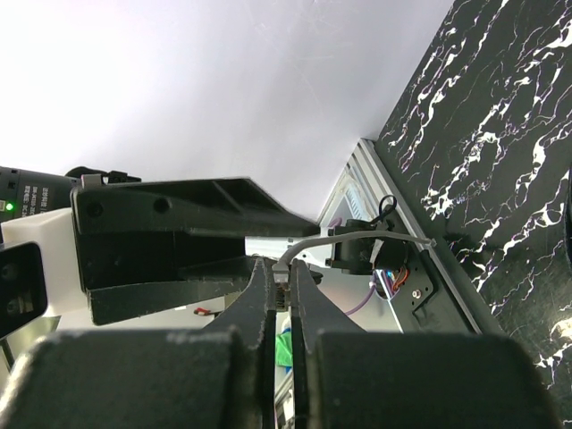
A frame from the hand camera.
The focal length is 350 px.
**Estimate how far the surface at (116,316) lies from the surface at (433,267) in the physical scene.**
Around 0.483 m.

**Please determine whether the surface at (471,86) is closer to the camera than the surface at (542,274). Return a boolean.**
False

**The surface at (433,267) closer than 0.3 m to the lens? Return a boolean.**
False

